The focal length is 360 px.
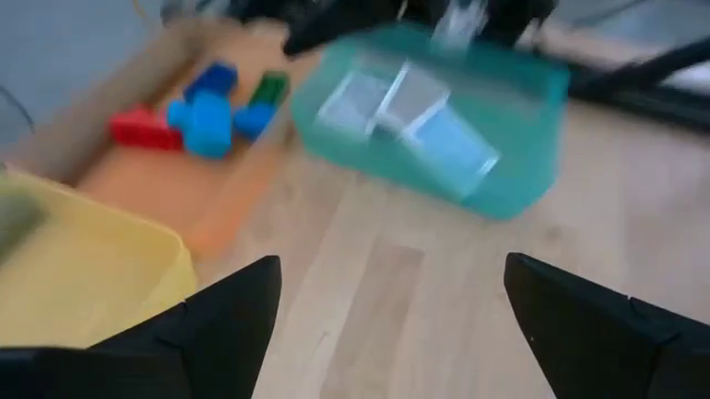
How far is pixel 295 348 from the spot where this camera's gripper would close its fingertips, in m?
0.202

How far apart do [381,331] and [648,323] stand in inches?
9.59

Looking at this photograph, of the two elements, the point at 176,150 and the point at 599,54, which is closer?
the point at 176,150

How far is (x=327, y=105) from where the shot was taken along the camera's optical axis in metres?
0.404

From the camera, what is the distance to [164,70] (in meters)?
0.418

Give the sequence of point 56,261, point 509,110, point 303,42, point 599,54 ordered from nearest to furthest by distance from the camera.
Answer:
point 303,42 < point 56,261 < point 509,110 < point 599,54

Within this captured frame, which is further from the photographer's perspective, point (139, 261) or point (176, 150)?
point (176, 150)

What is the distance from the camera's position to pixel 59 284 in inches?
11.57

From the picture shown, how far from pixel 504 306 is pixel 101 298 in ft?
1.098

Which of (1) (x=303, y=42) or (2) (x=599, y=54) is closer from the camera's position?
(1) (x=303, y=42)

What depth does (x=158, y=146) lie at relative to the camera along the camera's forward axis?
1.237 feet

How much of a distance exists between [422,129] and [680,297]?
0.918ft

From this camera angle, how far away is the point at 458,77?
0.452m

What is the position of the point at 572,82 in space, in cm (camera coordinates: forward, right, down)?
(44.7, 26.9, -15.1)

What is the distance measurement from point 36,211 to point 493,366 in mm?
409

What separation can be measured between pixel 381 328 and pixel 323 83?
0.863 ft

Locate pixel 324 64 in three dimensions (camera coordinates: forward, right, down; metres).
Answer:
(0.389, -0.036, -0.150)

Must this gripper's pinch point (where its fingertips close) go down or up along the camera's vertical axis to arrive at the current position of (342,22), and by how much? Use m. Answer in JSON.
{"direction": "up", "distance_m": 0.135}

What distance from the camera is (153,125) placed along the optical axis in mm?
357

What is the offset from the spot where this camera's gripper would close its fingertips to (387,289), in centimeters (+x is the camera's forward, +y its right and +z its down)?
(20.1, 1.6, 5.6)

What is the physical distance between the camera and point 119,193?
0.348 m

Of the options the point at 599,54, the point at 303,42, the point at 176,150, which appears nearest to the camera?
the point at 303,42

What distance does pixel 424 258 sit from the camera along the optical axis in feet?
1.079

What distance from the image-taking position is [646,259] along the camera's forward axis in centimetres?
34.0

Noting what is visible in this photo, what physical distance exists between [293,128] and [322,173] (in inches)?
2.23

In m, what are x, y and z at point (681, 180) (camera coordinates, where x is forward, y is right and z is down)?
(0.397, 0.361, -0.026)

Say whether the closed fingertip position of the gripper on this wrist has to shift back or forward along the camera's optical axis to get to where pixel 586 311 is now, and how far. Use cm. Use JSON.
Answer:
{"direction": "back", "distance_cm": 3.6}
